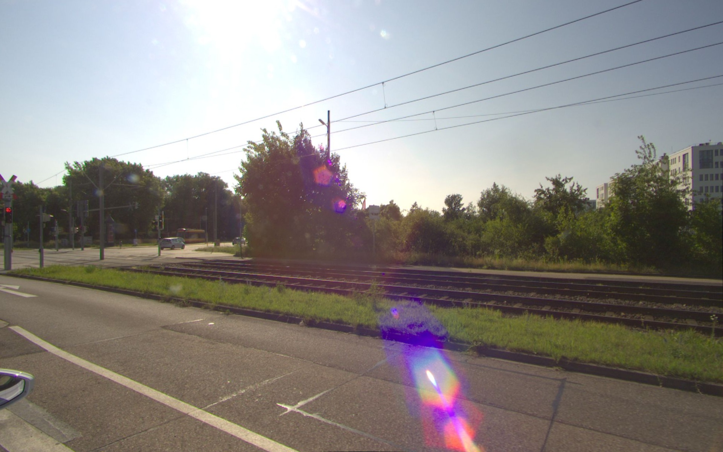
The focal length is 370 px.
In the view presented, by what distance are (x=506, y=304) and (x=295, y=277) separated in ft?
30.4

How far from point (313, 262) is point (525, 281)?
1402cm

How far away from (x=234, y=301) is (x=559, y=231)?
19966mm

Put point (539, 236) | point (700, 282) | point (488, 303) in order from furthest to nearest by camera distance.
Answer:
point (539, 236)
point (700, 282)
point (488, 303)

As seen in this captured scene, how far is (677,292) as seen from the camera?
406 inches

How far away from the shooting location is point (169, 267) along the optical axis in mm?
20573

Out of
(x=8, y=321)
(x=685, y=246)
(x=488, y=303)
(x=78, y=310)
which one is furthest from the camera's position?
(x=685, y=246)

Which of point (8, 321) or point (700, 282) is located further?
point (700, 282)

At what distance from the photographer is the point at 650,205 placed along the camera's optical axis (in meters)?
17.0

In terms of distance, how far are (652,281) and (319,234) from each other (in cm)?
2453

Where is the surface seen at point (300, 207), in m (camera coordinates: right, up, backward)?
(-5.12, 2.06, -30.91)

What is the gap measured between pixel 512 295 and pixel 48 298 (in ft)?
39.9

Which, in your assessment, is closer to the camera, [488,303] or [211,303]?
[211,303]

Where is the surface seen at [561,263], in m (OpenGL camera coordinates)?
(9.67, -1.44, -17.90)

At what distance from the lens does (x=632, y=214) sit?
56.9ft

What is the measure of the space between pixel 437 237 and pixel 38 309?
19.9m

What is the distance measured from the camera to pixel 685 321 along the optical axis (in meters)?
7.32

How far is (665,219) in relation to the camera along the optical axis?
16465 mm

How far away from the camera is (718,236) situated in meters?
15.6

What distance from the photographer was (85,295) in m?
9.78

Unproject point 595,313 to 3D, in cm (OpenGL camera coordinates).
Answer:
(530, -175, -836)

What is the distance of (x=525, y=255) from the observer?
20316mm

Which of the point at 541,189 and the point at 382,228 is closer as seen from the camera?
the point at 382,228
